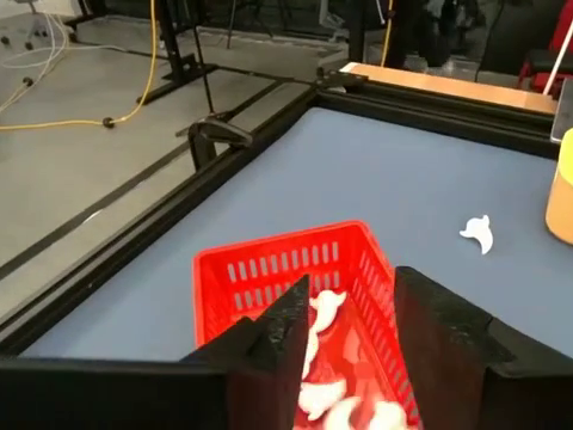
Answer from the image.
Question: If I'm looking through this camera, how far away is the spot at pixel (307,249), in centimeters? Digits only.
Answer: 25.4

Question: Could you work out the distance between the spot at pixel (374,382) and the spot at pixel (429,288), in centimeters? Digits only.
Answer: 16.2

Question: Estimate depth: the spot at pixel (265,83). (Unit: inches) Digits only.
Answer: 104.5

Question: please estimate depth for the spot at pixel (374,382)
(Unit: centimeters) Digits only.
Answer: 22.4

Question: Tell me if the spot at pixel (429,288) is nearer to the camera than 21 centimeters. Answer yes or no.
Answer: Yes

